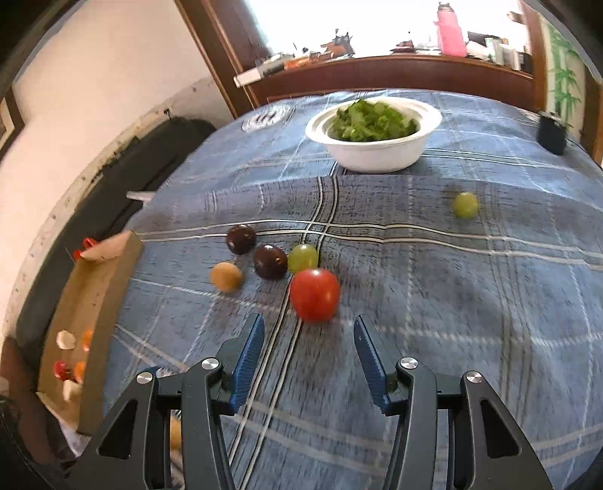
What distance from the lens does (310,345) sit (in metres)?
0.143

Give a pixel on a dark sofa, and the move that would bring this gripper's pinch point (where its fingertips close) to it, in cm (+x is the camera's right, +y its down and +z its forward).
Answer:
(113, 189), offset (-97.9, -39.2, 69.7)

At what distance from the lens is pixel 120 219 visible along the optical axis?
0.866 m

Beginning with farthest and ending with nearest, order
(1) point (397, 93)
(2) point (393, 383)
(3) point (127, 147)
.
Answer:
(3) point (127, 147) → (1) point (397, 93) → (2) point (393, 383)

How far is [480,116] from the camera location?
25.4 cm

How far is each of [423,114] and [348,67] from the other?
0.556m

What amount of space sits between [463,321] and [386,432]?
8.1 cm

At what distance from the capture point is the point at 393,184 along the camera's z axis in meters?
0.198

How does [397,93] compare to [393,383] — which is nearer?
[393,383]

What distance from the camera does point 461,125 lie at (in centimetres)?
25.4

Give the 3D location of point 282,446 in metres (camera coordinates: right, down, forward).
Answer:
(-0.015, 0.112, 0.106)

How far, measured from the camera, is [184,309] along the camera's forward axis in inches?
7.73

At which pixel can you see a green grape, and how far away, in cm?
(302, 258), 16.7 cm

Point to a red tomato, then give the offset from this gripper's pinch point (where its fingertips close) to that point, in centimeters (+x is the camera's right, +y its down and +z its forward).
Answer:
[315, 294], offset (0.4, -1.5, 0.9)

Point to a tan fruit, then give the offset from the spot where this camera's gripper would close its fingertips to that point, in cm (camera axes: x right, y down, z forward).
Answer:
(226, 277), offset (-6.7, -2.2, 5.2)

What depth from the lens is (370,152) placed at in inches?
7.54

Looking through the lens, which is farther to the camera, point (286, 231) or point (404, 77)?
point (404, 77)

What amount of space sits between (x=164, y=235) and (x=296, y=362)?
0.281 m

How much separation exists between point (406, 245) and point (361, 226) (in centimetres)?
4.3

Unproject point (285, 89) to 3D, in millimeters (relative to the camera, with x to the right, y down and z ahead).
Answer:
(-91, -705, 774)

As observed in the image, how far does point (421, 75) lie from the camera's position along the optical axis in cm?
43.4
